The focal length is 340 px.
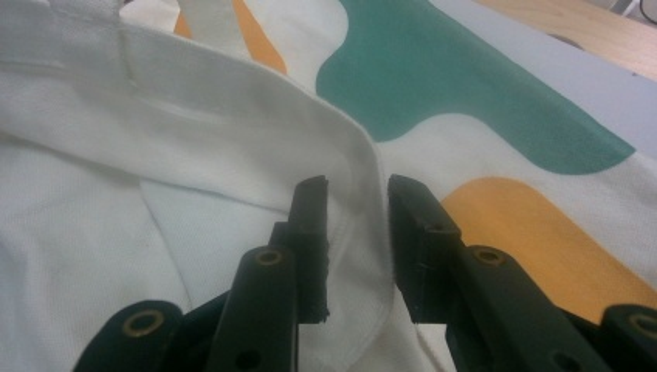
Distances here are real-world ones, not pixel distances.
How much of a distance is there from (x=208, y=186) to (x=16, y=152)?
8.4 cm

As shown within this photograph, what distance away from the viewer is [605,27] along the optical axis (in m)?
0.277

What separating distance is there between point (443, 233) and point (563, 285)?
8.6cm

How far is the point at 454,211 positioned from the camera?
14.6cm

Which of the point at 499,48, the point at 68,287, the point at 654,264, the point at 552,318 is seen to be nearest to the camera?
the point at 552,318

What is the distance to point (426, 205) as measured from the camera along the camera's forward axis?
0.282ft

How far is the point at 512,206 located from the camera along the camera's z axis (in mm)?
151

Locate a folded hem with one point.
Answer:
(352, 169)

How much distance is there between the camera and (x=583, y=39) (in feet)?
0.885

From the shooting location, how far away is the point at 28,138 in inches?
5.62

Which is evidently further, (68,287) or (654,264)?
(654,264)

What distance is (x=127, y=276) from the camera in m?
0.117

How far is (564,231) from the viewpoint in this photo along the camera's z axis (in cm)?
14.5

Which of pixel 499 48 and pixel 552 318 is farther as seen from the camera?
pixel 499 48

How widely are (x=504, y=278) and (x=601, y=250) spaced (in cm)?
11.2

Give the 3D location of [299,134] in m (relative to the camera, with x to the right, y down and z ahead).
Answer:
(-0.011, -0.022, 0.139)

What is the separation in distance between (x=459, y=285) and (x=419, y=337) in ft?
0.135

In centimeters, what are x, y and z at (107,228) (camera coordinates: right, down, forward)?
(-8.5, 1.6, 12.9)
